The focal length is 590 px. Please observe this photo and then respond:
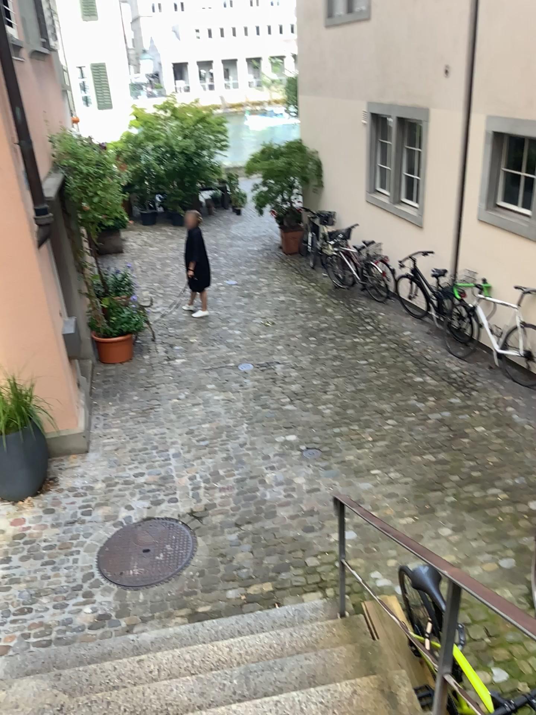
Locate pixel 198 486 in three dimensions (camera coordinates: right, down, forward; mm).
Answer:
(-569, 1130, 4926)

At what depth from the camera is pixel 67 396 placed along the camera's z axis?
15.7 feet

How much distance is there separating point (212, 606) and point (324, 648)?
969 mm

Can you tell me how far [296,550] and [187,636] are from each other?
40.8 inches

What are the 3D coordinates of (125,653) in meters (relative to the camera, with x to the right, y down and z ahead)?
(-0.82, 1.76, 3.43)

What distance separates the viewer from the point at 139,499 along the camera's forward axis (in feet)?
16.0

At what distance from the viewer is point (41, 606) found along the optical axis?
3885 mm

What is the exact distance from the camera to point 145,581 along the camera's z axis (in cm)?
412

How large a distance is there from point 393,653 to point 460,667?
50.8 inches

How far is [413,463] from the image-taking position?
16.4 feet

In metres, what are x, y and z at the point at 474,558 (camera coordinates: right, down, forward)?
(1.42, 1.42, 4.05)

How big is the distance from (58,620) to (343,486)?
2.24m

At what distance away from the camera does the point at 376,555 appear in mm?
4152

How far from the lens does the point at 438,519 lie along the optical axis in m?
4.34

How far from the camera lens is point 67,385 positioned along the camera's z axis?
4.78 m

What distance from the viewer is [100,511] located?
15.7ft
